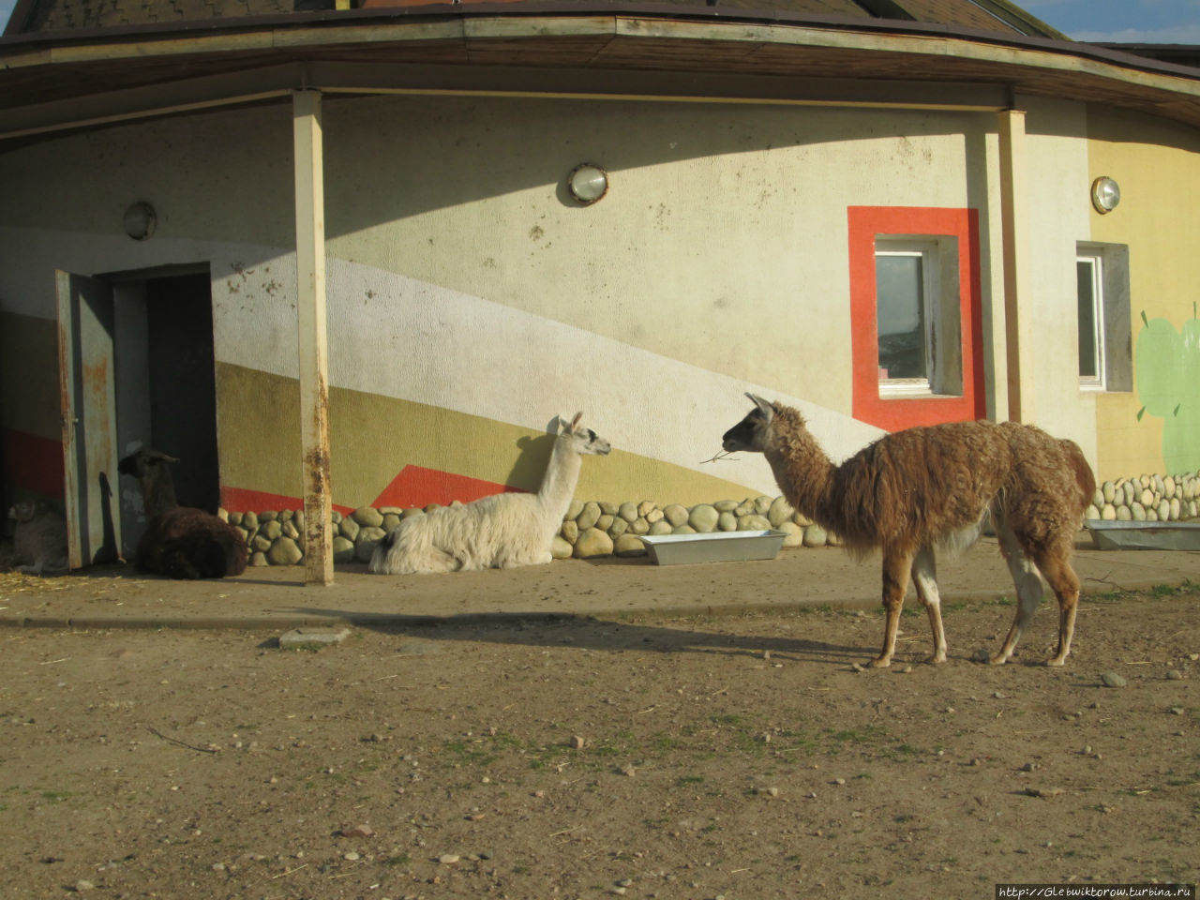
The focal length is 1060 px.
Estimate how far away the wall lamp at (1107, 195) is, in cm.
1017.2
